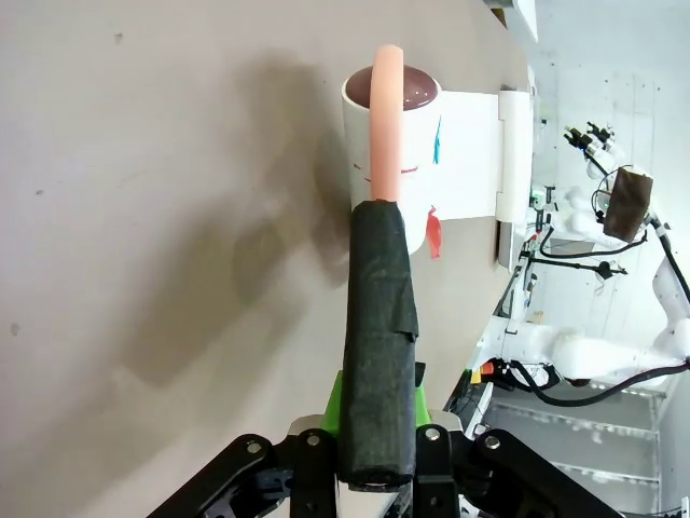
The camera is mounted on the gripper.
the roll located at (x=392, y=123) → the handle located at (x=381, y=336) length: 80 mm
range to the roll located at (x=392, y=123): 138 mm
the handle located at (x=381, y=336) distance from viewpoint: 101 mm
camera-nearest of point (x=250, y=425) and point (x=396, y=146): Point (x=396, y=146)
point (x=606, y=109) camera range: 2799 mm
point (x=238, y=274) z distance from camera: 170 mm
